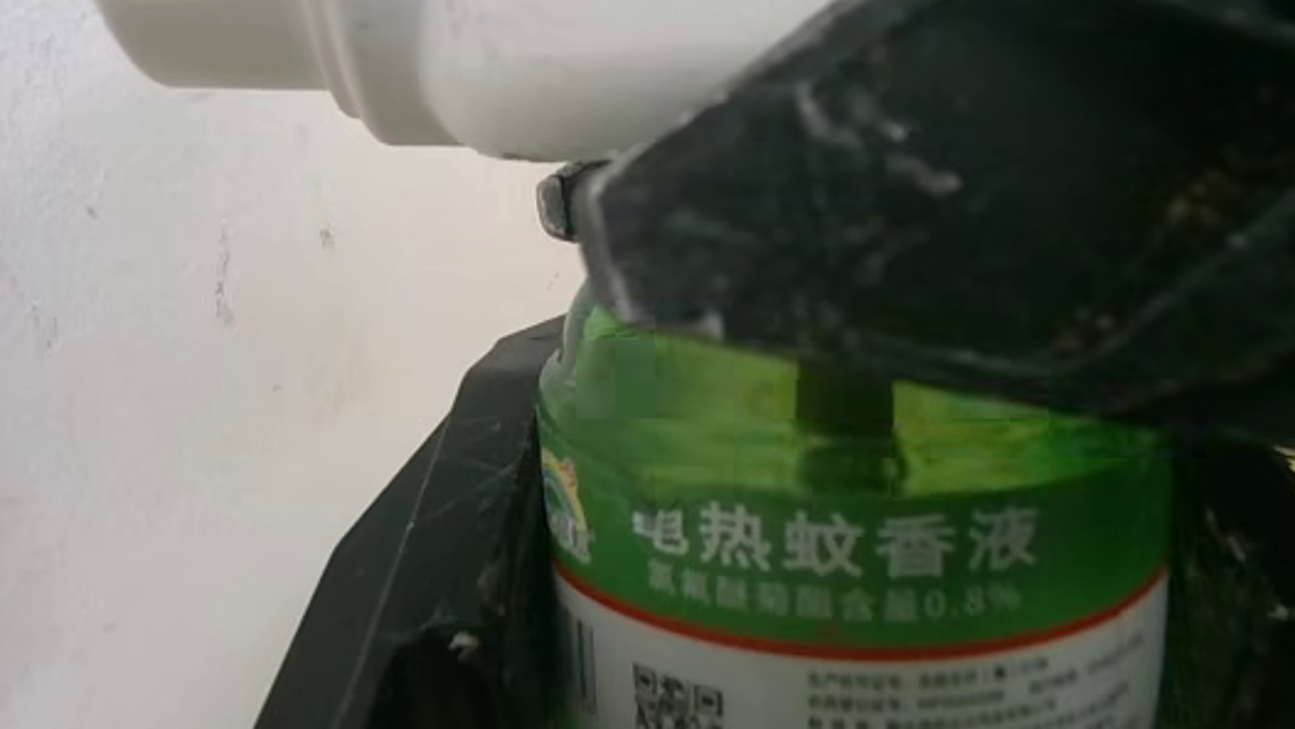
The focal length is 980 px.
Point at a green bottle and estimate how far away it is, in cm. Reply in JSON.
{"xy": [862, 604], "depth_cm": 5.5}
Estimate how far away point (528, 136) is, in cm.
5.6
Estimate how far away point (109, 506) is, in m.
0.200
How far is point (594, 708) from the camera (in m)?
0.064
